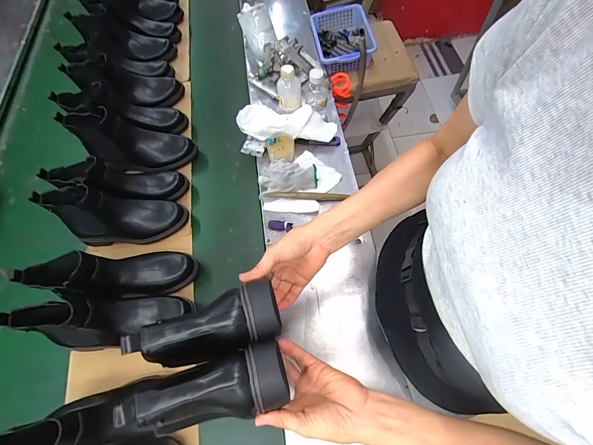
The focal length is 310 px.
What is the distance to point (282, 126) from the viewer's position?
728mm

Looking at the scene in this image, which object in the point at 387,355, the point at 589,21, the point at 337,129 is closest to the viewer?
the point at 589,21

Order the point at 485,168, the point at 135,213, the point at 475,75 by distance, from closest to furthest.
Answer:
the point at 485,168, the point at 475,75, the point at 135,213

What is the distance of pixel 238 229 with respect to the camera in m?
0.730

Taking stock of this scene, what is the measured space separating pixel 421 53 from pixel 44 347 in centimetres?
246.9

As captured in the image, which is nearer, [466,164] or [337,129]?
[466,164]

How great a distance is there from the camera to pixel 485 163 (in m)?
0.243

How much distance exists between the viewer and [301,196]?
27.57 inches

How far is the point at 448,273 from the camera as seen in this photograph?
0.271 m

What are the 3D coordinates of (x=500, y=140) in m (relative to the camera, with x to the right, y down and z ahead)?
(0.154, -0.062, 0.232)

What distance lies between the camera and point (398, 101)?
44.03 inches

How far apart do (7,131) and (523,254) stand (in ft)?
4.233

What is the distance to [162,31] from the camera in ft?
3.369

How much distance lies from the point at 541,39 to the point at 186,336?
0.398 m

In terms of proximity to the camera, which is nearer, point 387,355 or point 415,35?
point 387,355

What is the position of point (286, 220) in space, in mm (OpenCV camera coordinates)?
(-23, -5, 688)

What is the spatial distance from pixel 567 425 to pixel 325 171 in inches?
23.79

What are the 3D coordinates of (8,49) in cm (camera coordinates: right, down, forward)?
(-100.7, -60.7, 107.8)

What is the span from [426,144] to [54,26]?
5.192 ft

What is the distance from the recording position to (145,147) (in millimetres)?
781

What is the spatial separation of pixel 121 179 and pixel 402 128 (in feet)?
5.156

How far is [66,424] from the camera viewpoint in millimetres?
457

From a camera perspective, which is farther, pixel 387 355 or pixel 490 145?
pixel 387 355
